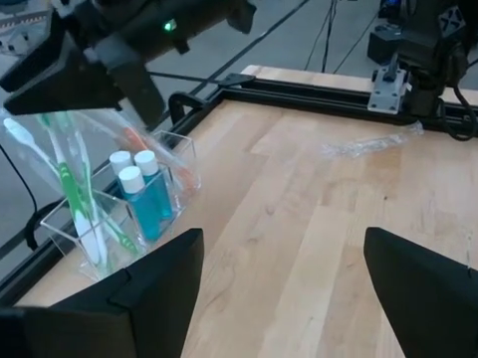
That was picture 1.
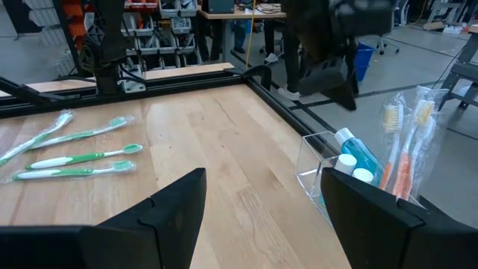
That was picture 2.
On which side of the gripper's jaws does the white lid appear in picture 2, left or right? Right.
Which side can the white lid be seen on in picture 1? Left.
